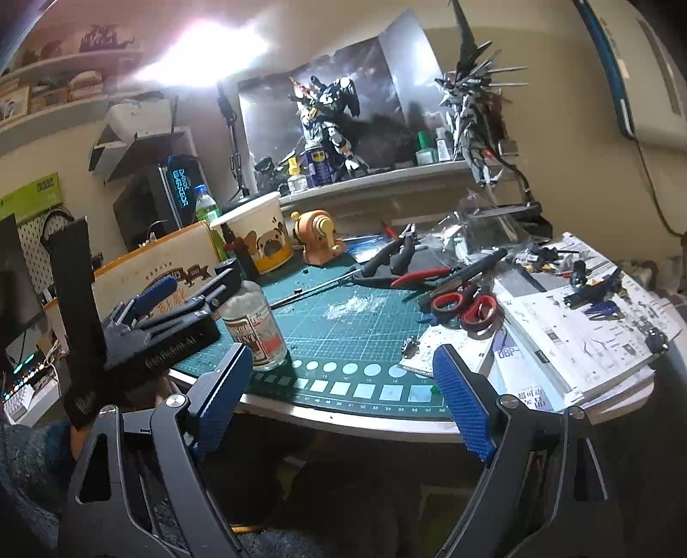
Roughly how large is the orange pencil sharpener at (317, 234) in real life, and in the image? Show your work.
Real span ~ 10.4 cm
Endpoints: (309, 211), (328, 262)
Span in pixels = sqrt((328 - 309)**2 + (262 - 211)**2) = 54 px
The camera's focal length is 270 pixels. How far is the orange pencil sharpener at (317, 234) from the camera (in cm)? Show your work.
Distance from the camera = focal length * real span / span in pixels = 270 * 10.4 / 54 = 52.0 cm
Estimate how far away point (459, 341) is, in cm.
21.8
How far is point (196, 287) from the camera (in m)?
0.447
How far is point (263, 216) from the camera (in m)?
0.516
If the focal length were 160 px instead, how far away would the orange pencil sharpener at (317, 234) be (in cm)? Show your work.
Distance from the camera = focal length * real span / span in pixels = 160 * 10.4 / 54 = 30.8 cm
